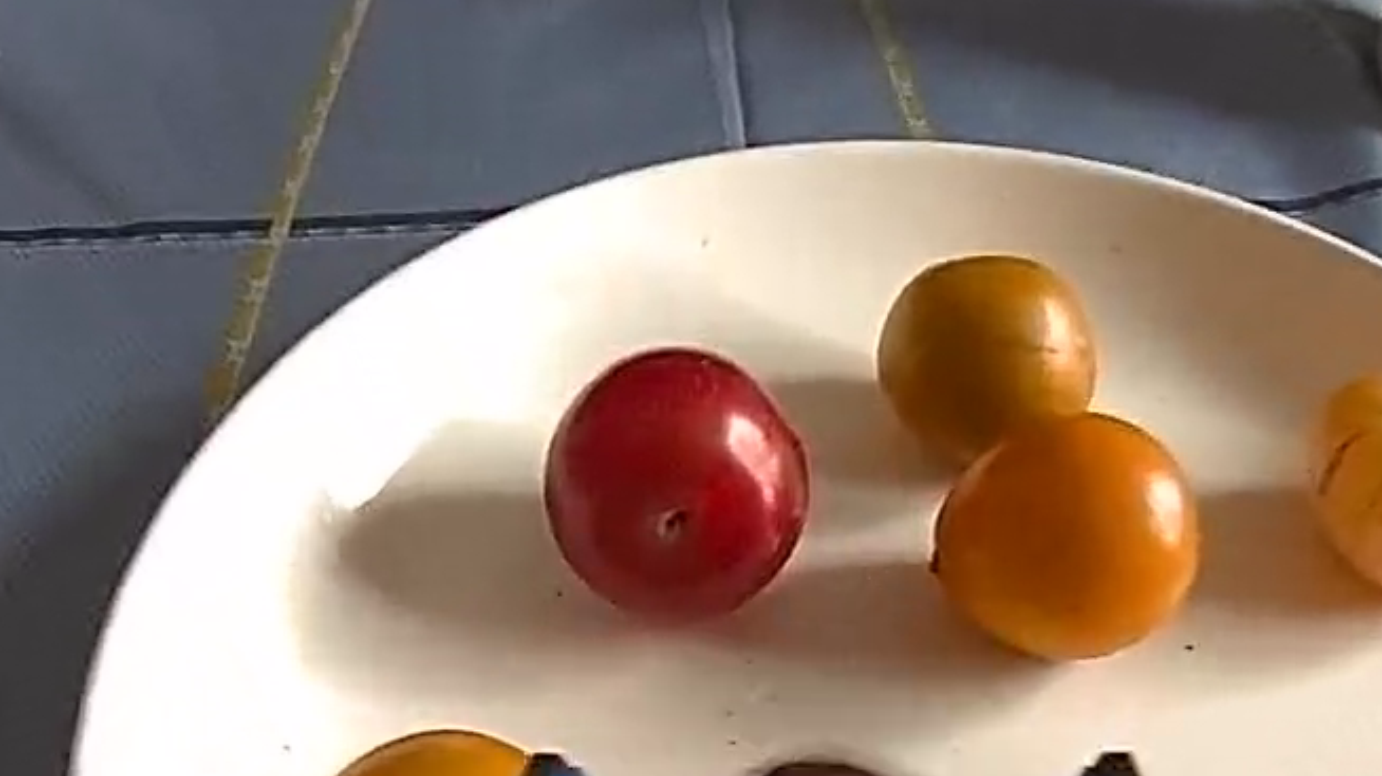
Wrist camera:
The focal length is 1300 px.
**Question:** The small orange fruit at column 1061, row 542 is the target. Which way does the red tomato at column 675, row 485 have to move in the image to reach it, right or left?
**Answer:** Right.

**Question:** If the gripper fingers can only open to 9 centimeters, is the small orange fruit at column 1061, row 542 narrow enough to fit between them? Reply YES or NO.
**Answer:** YES.

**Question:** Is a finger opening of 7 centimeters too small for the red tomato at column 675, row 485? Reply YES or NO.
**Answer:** NO.

